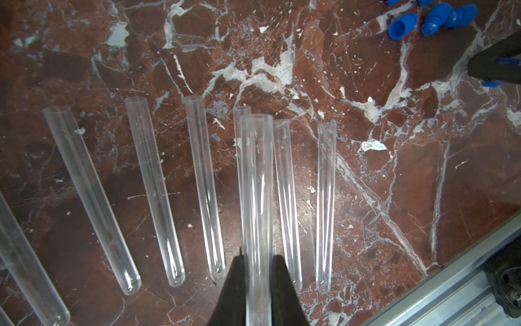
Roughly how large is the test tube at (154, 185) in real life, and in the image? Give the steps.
Actual size ≈ 15.9 cm
Edge pixels: (134, 96), (178, 286)
Apparent size = √((178 − 134)² + (286 − 96)²) = 195 px
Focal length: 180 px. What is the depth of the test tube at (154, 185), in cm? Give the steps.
Depth = focal length × actual size / apparent size = 180 × 15.9 / 195 = 14.7 cm
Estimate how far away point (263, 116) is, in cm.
16.6
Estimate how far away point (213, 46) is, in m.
0.156
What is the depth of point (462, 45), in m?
0.186
